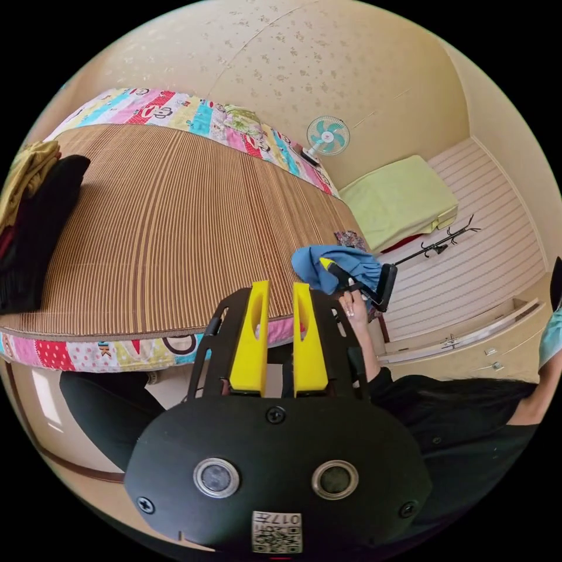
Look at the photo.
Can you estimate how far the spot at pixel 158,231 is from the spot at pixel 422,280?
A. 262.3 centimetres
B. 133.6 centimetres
A.

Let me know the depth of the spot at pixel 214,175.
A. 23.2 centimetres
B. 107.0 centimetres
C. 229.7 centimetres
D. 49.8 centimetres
D.

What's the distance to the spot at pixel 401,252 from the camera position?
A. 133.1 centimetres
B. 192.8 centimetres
B.

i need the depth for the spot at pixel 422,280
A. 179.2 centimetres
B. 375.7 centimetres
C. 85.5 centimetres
A.

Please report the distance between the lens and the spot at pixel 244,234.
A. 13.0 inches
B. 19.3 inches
B.

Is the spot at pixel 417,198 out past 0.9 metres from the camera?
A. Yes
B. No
A.

